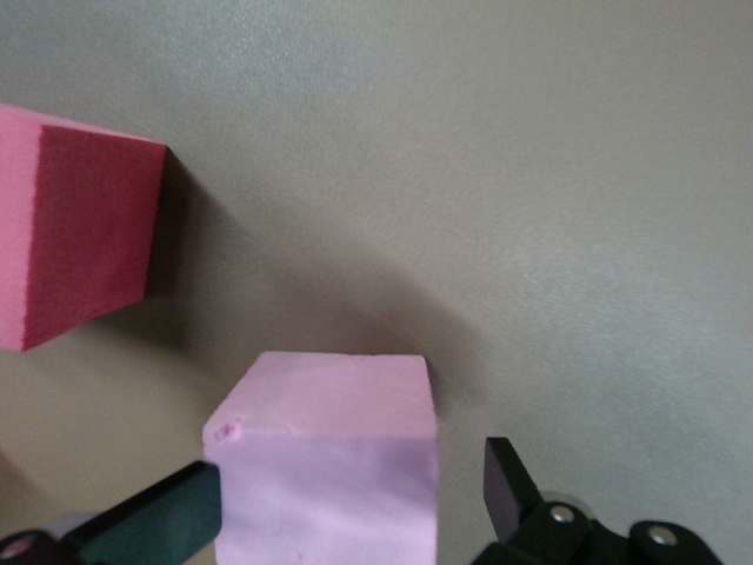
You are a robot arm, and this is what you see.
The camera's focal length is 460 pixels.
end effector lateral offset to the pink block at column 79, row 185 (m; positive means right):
-0.073
